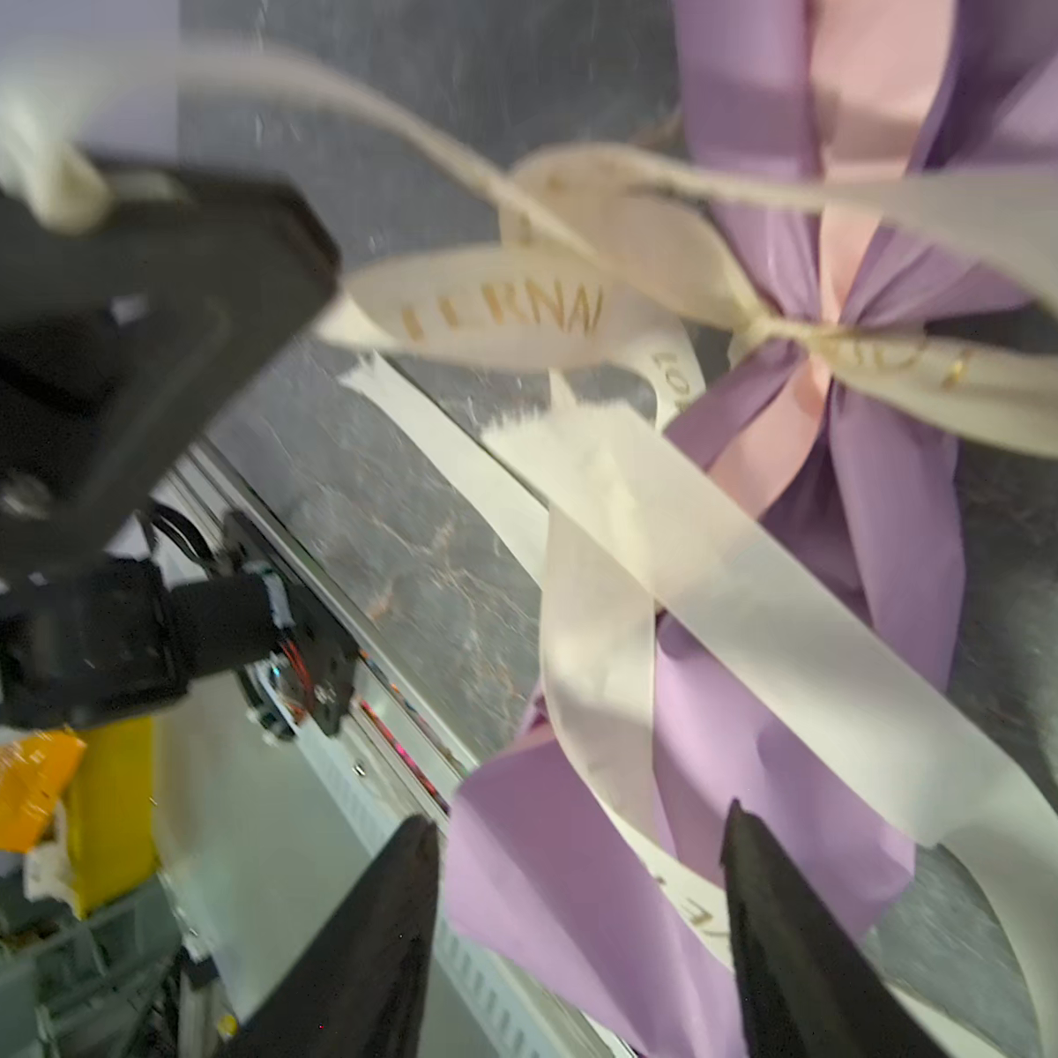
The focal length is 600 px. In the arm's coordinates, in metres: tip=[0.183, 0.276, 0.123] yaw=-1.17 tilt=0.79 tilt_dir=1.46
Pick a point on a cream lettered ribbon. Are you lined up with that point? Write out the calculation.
Cream lettered ribbon: at (562, 310)
Spot straight below the gripper: (714, 736)
Error right in the picture ≈ -0.029 m
Error up in the picture ≈ 0.086 m
Picture right, in the arm's axes = (cos(yaw), sin(yaw)) = (cos(-1.17), sin(-1.17)) = (0.390, -0.921)
Picture up, in the arm's axes = (-sin(yaw), cos(yaw)) = (0.921, 0.390)
Move = error right · picture right + error up · picture up = -0.029 · (0.390, -0.921) + 0.086 · (0.921, 0.390) = (0.068, 0.060) m
Goal = tip + move = (0.183, 0.276) + (0.068, 0.060) = (0.251, 0.336) m
Distance to move = √(0.068² + 0.060²) = 0.091 m
Lined up (within 0.02 m)? 0.091 ≥ 0.02, so no
